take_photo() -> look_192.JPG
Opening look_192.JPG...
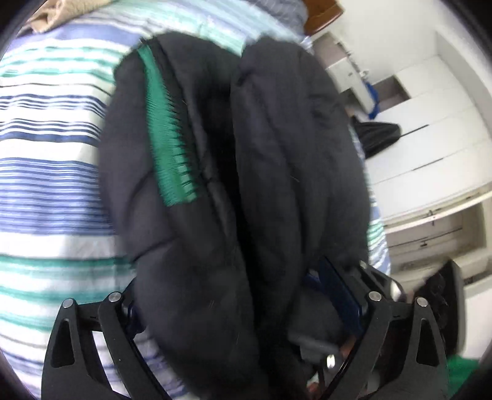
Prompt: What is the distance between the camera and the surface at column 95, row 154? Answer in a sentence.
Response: The range from the camera to the surface at column 95, row 154 is 0.11 meters.

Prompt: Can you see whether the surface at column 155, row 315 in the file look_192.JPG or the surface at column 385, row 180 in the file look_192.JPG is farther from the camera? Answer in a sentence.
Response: From the camera's viewpoint, the farther of the surface at column 155, row 315 in the file look_192.JPG and the surface at column 385, row 180 in the file look_192.JPG is the surface at column 385, row 180 in the file look_192.JPG.

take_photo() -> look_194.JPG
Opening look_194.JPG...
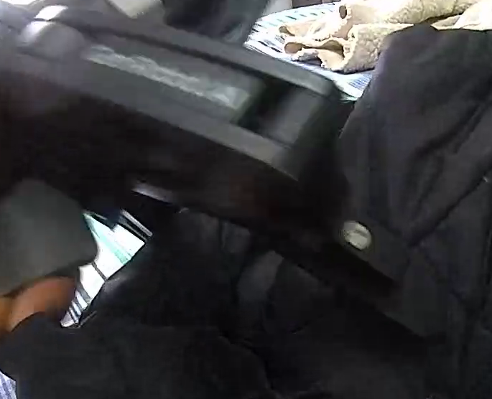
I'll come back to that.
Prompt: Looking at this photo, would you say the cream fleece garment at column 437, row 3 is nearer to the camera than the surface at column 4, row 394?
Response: Nope.

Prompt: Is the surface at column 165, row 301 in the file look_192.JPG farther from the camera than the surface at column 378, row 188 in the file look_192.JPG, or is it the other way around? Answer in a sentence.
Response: Depth comparison of the surface at column 165, row 301 in the file look_192.JPG and the surface at column 378, row 188 in the file look_192.JPG: the farther is the surface at column 378, row 188 in the file look_192.JPG.

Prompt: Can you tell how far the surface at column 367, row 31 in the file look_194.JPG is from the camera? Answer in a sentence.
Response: As far as I can tell, the surface at column 367, row 31 in the file look_194.JPG is 0.49 meters from the camera.

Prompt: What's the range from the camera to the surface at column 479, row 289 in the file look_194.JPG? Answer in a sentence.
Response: The range from the camera to the surface at column 479, row 289 in the file look_194.JPG is 0.12 meters.

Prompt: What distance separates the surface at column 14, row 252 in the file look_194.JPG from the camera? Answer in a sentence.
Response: Along the camera's viewing axis, the surface at column 14, row 252 in the file look_194.JPG is 0.11 meters out.

